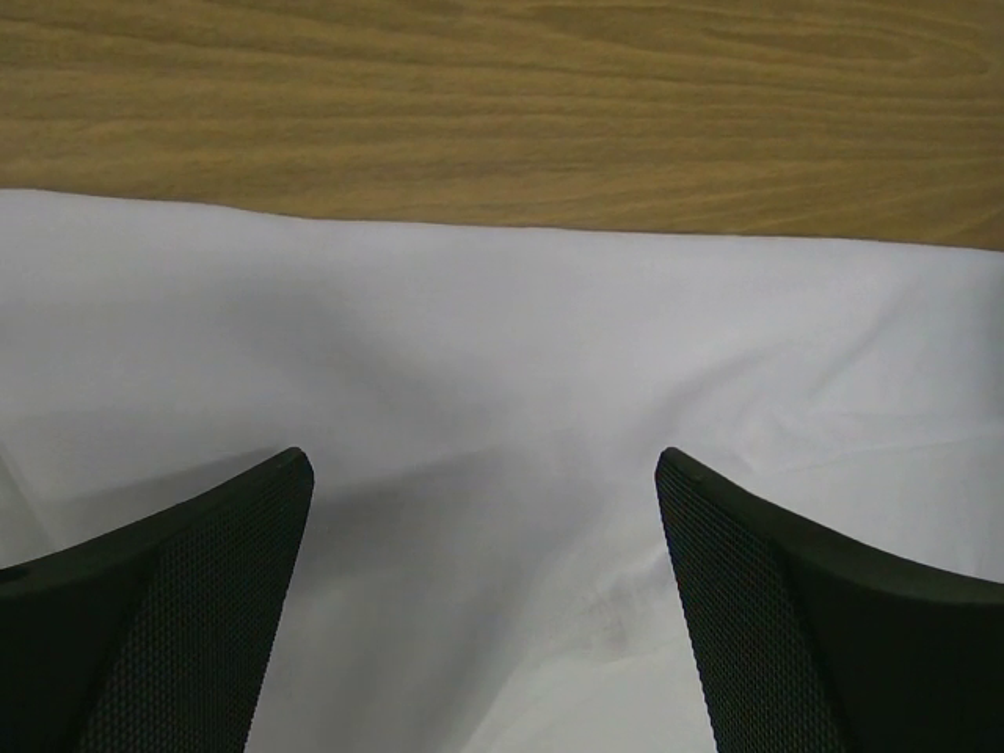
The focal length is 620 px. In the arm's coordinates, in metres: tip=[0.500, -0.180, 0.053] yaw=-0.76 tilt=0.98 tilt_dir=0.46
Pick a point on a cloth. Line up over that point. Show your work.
Cloth: at (482, 388)
Where the gripper would land: (431, 451)
Error right in the picture ~ 0.016 m
Error up in the picture ~ 0.018 m
Picture right, in the arm's axes = (cos(yaw), sin(yaw)) = (cos(-0.76), sin(-0.76)) = (0.725, -0.689)
Picture up, in the arm's axes = (-sin(yaw), cos(yaw)) = (0.689, 0.725)
Move = error right * picture right + error up * picture up = 0.016 * (0.725, -0.689) + 0.018 * (0.689, 0.725) = (0.024, 0.002) m
Goal = tip + move = (0.500, -0.180) + (0.024, 0.002) = (0.524, -0.178) m
Length of the move = sqrt(0.024**2 + 0.002**2) = 0.024 m
Lined up before moving (within 0.02 m)? 0.024 >= 0.02, so no
